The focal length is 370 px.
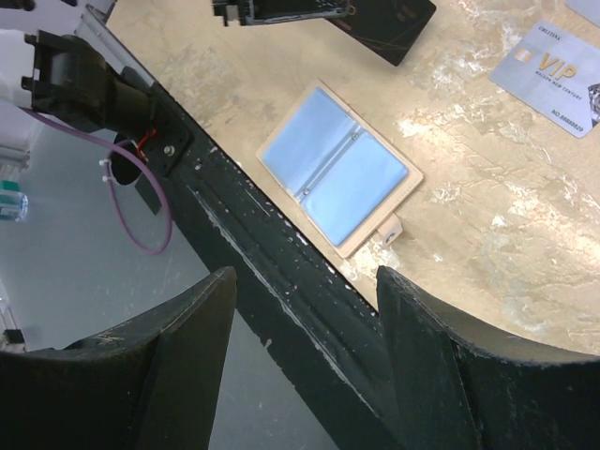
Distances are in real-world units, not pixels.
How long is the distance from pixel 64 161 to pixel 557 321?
28.13 inches

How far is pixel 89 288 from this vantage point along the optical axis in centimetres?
54.6

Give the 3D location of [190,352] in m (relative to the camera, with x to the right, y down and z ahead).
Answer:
(-0.030, 0.031, 0.094)

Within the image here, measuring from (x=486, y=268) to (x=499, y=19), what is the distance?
201 mm

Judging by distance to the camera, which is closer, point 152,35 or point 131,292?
point 131,292

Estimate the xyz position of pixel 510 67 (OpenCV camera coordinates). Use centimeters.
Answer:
(16.0, -12.8, 28.7)

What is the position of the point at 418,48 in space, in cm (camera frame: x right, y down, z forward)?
(9.9, -16.3, 32.6)

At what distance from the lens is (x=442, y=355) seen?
7.7cm

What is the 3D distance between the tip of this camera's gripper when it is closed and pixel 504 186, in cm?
21.0

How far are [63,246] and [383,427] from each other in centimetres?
56.4

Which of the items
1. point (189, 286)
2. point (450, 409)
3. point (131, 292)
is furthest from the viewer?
point (131, 292)

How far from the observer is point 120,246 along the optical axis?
1.693ft

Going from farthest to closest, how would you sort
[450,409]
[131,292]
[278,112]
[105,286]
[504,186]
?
[105,286]
[131,292]
[278,112]
[504,186]
[450,409]

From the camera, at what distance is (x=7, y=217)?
662mm

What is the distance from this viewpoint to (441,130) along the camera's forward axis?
0.311 meters

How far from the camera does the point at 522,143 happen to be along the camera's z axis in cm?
27.8

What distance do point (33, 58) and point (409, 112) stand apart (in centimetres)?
37.3

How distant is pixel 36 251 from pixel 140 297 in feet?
1.004

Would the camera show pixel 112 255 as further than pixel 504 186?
Yes

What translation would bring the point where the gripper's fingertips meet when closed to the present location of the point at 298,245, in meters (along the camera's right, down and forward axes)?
(-0.007, -0.003, 0.222)

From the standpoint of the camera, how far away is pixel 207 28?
0.471m

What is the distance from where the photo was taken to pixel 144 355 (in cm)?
6.8

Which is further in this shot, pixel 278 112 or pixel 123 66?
pixel 123 66

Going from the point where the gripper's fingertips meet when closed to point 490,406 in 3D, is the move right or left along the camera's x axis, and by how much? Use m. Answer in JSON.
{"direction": "right", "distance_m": 0.030}

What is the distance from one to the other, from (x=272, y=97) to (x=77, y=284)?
1.387 feet

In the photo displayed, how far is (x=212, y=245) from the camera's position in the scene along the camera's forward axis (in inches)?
16.75

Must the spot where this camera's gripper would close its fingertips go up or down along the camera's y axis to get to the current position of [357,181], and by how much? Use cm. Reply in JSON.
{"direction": "up", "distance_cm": 6.3}
